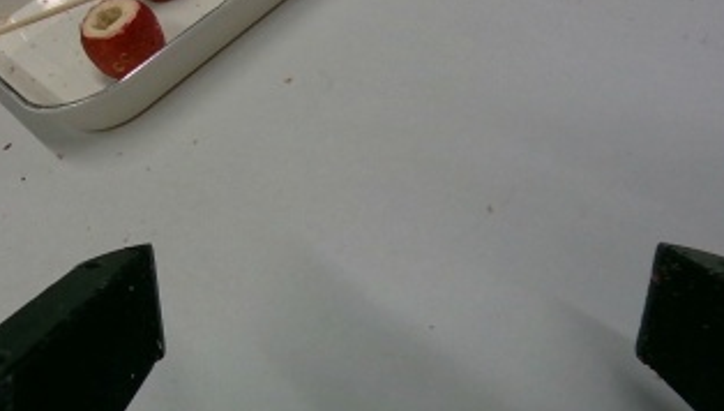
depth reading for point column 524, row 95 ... 0.156 m
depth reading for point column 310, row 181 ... 0.153 m
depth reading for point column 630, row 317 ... 0.110 m
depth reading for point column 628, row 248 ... 0.120 m
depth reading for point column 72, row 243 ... 0.157 m
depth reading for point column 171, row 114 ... 0.186 m
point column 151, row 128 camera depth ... 0.183 m
